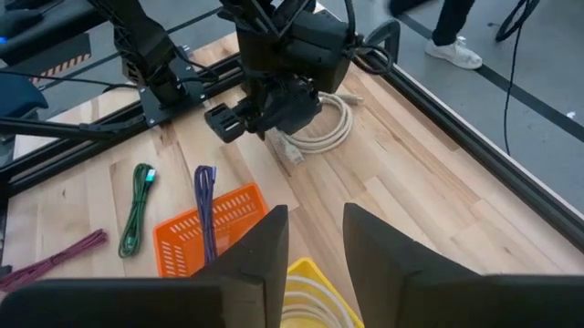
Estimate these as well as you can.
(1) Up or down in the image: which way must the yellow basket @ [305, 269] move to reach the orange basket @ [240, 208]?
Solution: up
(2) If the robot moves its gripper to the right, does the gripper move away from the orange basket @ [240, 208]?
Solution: yes
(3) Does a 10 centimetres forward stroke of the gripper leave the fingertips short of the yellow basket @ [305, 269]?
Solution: yes
